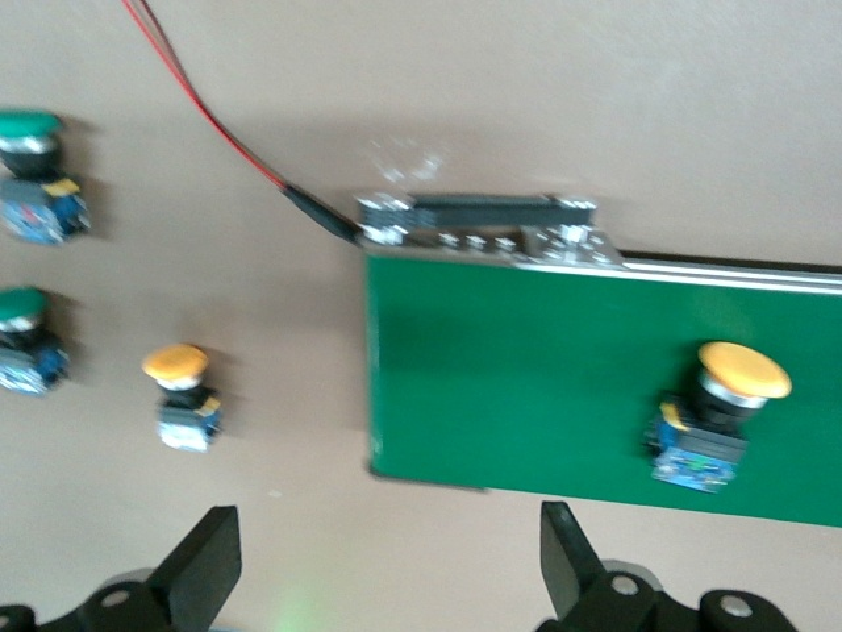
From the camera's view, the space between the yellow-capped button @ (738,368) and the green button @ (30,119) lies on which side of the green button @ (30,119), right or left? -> right
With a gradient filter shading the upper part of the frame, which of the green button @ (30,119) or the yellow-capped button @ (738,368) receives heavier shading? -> the green button
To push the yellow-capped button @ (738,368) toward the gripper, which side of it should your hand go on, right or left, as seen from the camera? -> right
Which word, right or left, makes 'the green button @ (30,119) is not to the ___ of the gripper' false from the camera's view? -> left
